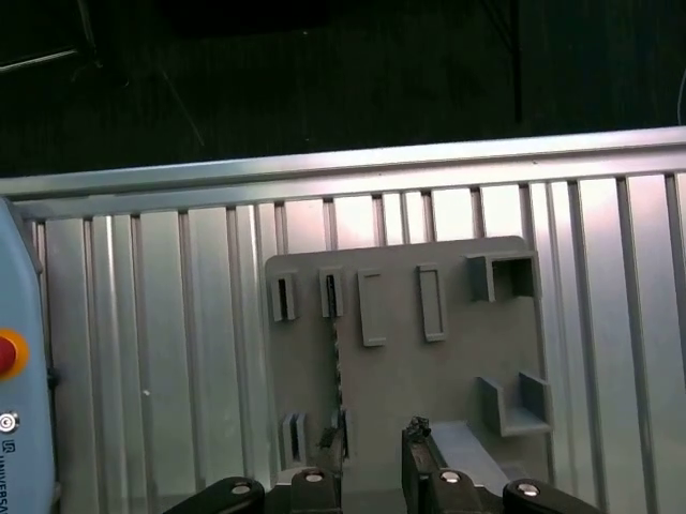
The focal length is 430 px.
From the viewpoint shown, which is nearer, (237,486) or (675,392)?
(237,486)

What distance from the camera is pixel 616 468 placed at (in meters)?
0.34

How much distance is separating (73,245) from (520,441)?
0.39 m

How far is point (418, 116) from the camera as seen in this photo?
45.60 inches

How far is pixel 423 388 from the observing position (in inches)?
13.10

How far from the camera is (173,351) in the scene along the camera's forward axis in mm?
341

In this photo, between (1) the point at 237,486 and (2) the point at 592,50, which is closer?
(1) the point at 237,486

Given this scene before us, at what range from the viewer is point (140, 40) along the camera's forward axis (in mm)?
1176

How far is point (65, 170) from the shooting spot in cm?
117.2

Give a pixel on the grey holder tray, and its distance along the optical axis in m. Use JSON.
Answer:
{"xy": [429, 375], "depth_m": 0.333}

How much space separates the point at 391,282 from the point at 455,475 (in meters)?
0.22

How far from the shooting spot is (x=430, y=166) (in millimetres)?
345

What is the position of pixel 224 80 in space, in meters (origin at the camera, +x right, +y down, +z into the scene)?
(-0.324, -0.505, 1.170)

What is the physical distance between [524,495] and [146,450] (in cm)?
32.2

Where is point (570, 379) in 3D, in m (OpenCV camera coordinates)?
(0.185, 0.094, 0.339)

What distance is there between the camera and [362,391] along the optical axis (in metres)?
0.33

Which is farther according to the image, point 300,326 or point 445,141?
point 445,141

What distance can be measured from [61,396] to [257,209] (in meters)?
0.22
